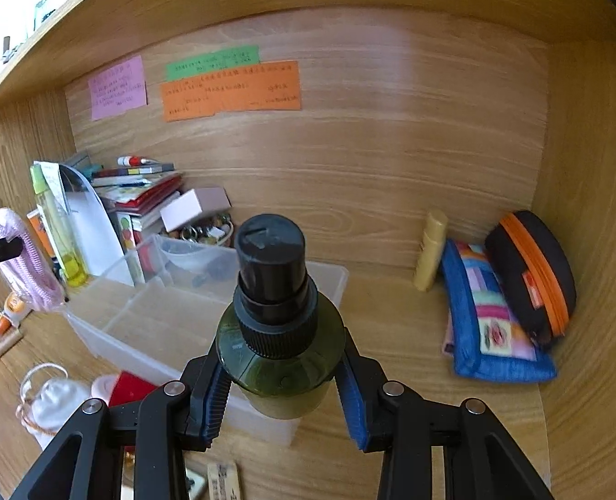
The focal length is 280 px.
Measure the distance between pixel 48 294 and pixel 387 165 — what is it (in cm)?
38.7

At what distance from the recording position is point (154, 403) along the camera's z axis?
6.1cm

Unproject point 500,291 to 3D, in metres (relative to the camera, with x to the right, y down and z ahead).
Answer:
(0.202, 0.039, 0.242)

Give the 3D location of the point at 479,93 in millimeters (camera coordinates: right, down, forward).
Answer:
(204, -184, 247)

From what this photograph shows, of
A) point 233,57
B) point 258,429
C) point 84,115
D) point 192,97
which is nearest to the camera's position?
point 258,429

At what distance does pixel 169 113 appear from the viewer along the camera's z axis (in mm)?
346

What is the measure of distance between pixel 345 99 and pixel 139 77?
312mm

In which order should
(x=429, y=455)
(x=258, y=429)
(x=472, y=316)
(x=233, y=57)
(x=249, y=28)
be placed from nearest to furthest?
(x=429, y=455)
(x=258, y=429)
(x=472, y=316)
(x=249, y=28)
(x=233, y=57)

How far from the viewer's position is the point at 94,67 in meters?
0.29

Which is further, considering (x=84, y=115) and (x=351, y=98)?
(x=84, y=115)

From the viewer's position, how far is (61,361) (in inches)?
9.05

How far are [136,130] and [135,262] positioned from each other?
0.760 ft

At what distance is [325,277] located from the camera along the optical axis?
0.922 ft

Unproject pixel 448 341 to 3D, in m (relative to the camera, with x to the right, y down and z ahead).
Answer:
(0.148, 0.092, 0.256)

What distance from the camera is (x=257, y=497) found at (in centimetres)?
14.8

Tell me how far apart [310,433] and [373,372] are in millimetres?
163

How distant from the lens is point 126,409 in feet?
0.20

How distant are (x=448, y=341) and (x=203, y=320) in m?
0.27

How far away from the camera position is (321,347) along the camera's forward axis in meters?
0.08

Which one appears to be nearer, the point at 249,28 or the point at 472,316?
the point at 472,316

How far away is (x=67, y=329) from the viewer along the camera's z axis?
276mm

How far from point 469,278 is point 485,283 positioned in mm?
20

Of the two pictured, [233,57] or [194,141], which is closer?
[233,57]
